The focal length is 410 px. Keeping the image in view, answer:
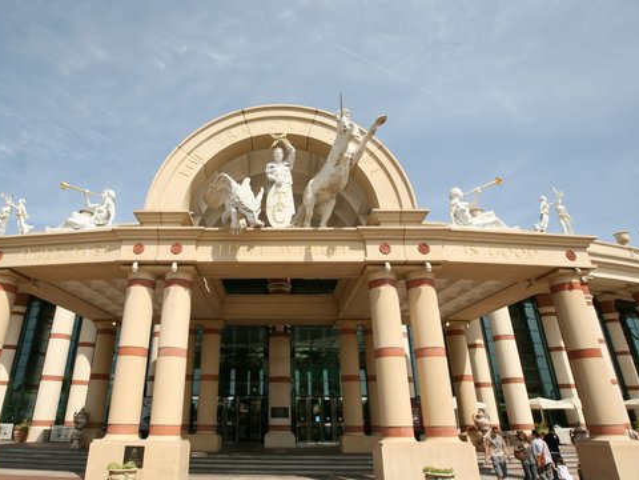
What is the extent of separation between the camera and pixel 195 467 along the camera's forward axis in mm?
14425

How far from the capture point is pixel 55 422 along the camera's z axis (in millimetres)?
24089

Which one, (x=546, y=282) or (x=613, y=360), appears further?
(x=613, y=360)

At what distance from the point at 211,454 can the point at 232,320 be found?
5.87 meters

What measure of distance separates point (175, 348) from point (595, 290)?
88.0ft

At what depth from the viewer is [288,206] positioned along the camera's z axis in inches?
544

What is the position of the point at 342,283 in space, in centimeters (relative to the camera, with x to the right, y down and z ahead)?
(97, 190, 1836)

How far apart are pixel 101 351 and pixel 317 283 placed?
12.2m

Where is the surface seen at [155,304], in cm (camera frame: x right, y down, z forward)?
(-778, 304, 1891)

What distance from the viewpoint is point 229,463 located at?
14.8 m

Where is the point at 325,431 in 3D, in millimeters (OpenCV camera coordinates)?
(283, 11143, 24304)

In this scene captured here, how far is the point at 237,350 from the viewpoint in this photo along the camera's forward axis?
25324 mm

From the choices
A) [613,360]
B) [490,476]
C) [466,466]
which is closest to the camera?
[466,466]

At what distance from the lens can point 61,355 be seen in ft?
76.4

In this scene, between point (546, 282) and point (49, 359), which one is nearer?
point (546, 282)

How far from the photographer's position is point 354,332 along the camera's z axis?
20365 mm

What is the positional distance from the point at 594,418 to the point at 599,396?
0.65m

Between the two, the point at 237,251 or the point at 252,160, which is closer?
the point at 237,251

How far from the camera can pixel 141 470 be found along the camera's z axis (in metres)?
10.6

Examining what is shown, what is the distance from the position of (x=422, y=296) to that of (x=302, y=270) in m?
3.86

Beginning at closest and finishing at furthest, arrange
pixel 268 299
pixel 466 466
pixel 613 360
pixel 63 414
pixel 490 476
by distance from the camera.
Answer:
pixel 466 466
pixel 490 476
pixel 268 299
pixel 63 414
pixel 613 360

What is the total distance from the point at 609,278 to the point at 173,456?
25178 mm

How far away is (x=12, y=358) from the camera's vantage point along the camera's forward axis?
77.0 ft
